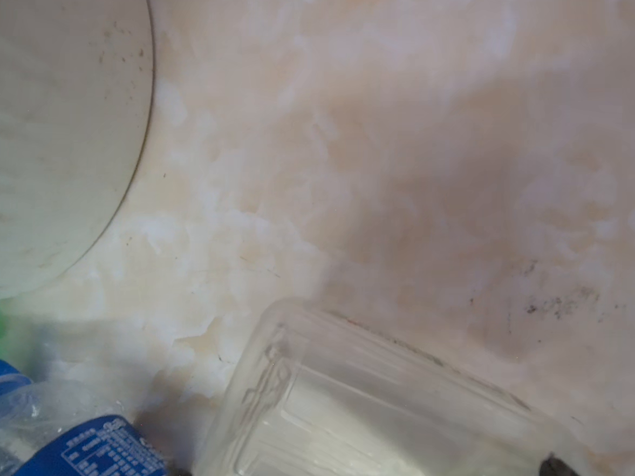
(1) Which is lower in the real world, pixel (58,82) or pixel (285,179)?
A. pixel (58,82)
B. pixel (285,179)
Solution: B.
